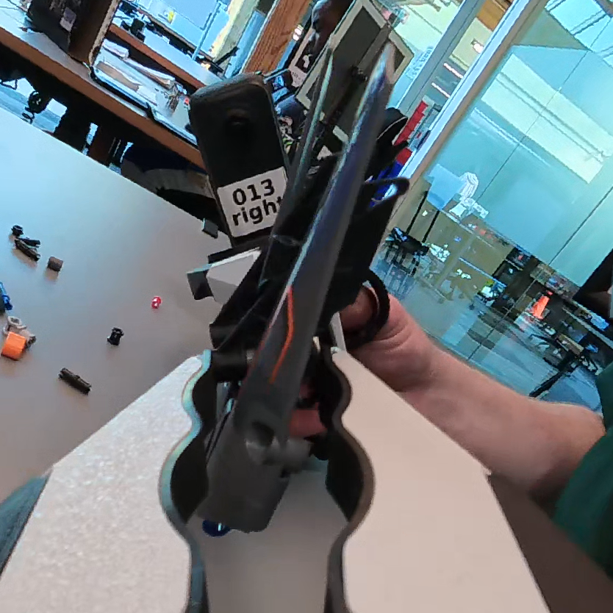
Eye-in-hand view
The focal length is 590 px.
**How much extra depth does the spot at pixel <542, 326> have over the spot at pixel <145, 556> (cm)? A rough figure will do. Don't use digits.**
four hundred seventy-two centimetres

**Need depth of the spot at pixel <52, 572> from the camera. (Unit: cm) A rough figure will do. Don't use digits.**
seven centimetres

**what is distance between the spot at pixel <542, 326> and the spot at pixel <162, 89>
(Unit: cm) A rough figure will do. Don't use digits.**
three hundred fifty-four centimetres

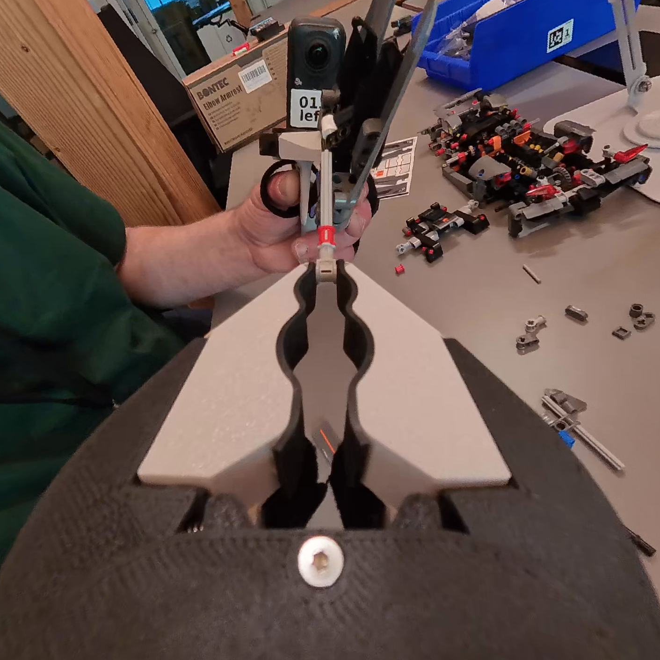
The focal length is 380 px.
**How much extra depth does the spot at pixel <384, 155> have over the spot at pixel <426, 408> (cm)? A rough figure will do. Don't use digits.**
forty-nine centimetres

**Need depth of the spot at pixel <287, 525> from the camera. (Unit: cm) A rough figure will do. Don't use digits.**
twenty-six centimetres

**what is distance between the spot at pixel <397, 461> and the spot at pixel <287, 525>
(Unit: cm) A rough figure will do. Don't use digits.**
twenty-three centimetres

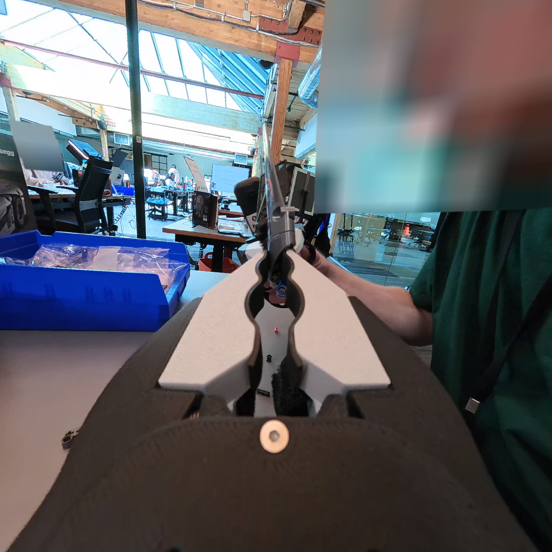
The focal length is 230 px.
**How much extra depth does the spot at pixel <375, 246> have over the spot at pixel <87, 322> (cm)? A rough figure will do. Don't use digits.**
four hundred seventeen centimetres

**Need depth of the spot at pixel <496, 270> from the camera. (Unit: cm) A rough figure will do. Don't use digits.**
twenty-six centimetres

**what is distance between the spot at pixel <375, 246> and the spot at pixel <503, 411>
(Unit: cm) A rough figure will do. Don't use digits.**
four hundred sixty-five centimetres

